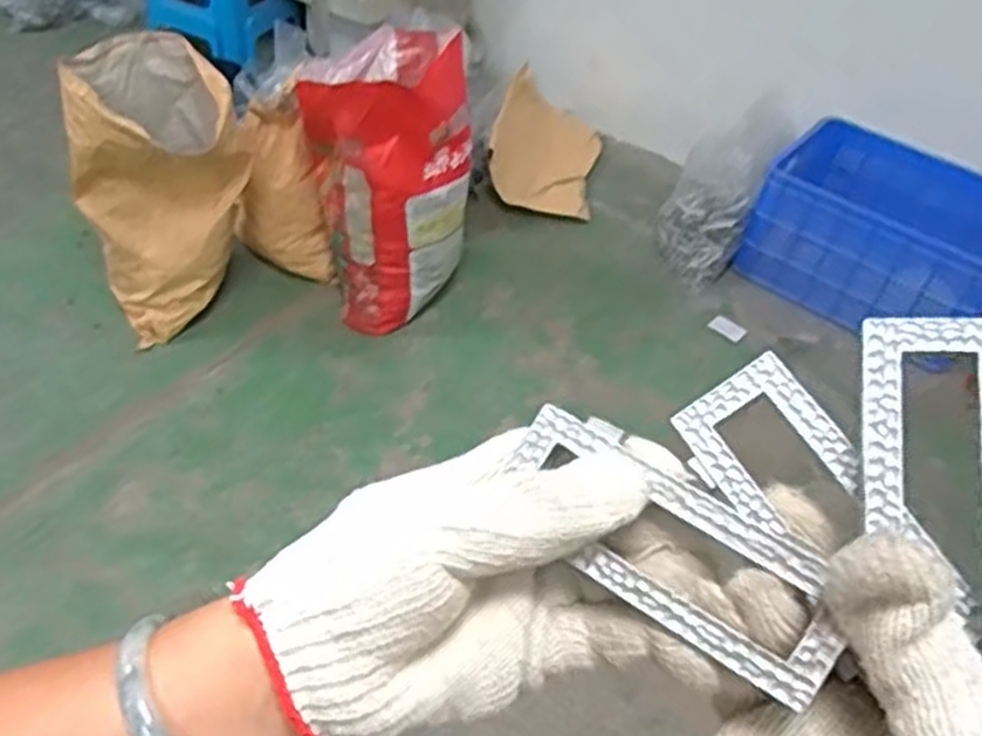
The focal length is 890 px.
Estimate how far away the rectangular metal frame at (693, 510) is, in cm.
28.0
